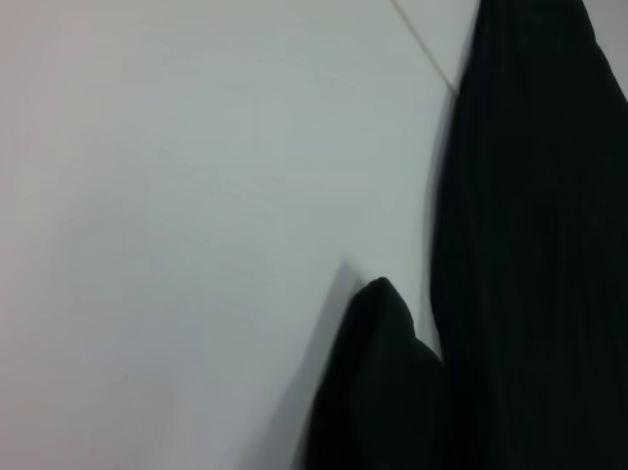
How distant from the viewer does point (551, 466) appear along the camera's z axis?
32.5cm

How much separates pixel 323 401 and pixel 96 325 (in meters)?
0.081

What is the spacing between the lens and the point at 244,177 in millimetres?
223

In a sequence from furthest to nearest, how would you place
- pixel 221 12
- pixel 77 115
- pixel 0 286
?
pixel 221 12 → pixel 77 115 → pixel 0 286

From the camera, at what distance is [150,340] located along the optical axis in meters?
0.177

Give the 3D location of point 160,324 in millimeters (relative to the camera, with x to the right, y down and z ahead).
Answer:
(-36, 21, 181)

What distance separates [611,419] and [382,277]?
0.675ft

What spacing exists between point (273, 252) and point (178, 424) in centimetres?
6.4

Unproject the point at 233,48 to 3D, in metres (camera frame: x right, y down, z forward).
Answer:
(-0.024, -0.057, 0.237)

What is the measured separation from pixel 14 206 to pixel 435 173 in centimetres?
20.5

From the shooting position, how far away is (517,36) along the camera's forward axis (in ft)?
1.479

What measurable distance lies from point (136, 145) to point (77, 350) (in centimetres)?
5.6

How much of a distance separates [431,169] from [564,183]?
148 millimetres

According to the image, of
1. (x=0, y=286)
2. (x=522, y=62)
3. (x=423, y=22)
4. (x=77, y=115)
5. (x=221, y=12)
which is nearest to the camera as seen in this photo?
(x=0, y=286)

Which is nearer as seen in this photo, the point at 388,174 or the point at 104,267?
the point at 104,267

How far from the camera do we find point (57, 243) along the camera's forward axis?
163 mm

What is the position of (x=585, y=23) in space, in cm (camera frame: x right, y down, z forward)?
(19.3, -15.1, 57.6)

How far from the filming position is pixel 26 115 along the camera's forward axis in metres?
0.167

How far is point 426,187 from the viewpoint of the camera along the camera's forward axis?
12.51 inches

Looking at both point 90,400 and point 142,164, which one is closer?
point 90,400

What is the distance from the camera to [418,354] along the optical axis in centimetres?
26.2

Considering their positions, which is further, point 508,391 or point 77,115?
point 508,391

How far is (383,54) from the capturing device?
32.1 cm
